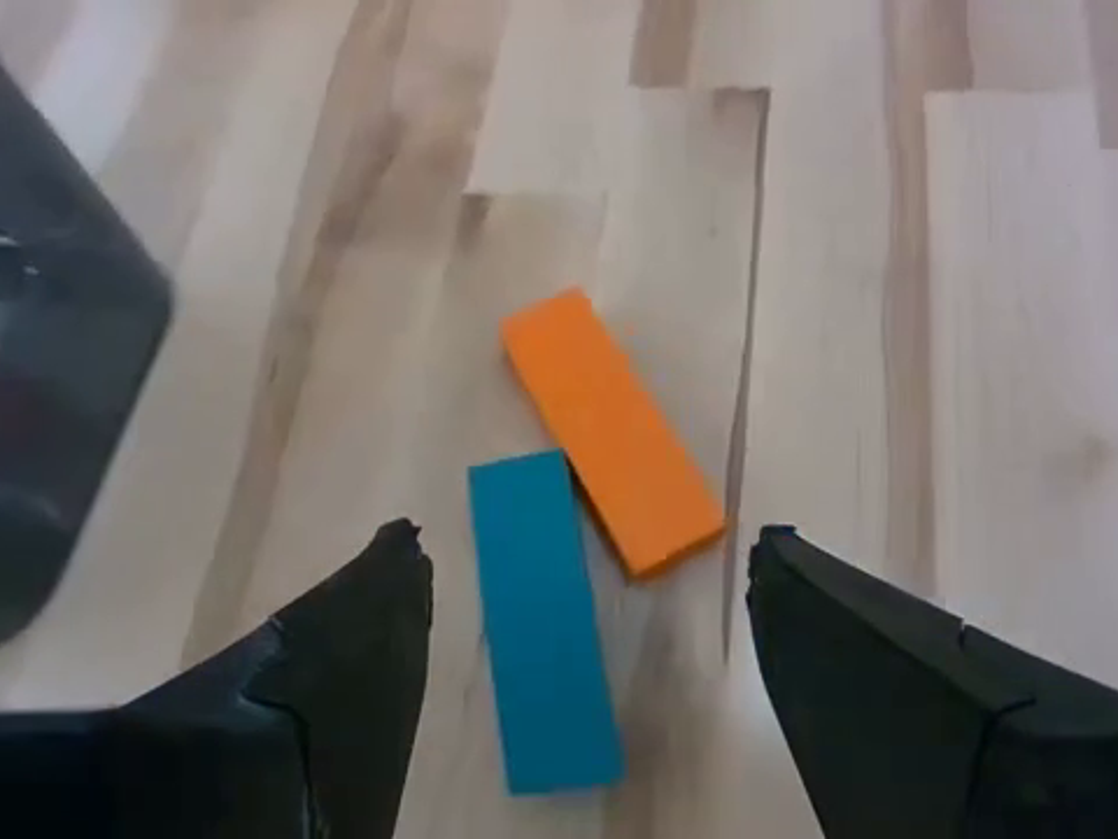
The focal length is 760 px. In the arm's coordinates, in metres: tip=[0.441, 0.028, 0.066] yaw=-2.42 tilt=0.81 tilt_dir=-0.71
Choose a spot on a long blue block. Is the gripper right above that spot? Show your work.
Long blue block: at (560, 737)
Going straight down, the gripper lands at: (615, 643)
Gap right in the image ≈ -0.012 m
Gap up in the image ≈ -0.021 m
Image right, in the arm's axes = (cos(yaw), sin(yaw)) = (cos(-2.42), sin(-2.42)) = (-0.751, -0.661)
Image up, in the arm's axes = (-sin(yaw), cos(yaw)) = (0.661, -0.751)
Move = gap right × image right + gap up × image up = -0.012 × (-0.751, -0.661) + (-0.021) × (0.661, -0.751) = (-0.005, 0.024) m
Target = tip + move = (0.441, 0.028) + (-0.005, 0.024) = (0.436, 0.052) m
Length of the move = √((-0.005)² + 0.024²) = 0.025 m
Lined up (within 0.02 m)? 0.025 ≥ 0.02, so no
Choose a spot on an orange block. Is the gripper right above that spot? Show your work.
Orange block: at (660, 509)
Going straight down, the gripper lands at: (615, 643)
Gap right in the image ≈ 0.012 m
Gap up in the image ≈ 0.026 m
Image right, in the arm's axes = (cos(yaw), sin(yaw)) = (cos(-2.42), sin(-2.42)) = (-0.751, -0.661)
Image up, in the arm's axes = (-sin(yaw), cos(yaw)) = (0.661, -0.751)
Move = gap right × image right + gap up × image up = 0.012 × (-0.751, -0.661) + 0.026 × (0.661, -0.751) = (0.008, -0.027) m
Target = tip + move = (0.441, 0.028) + (0.008, -0.027) = (0.449, 0.001) m
Length of the move = √(0.008² + (-0.027)²) = 0.028 m
Lined up (within 0.02 m)? 0.028 ≥ 0.02, so no
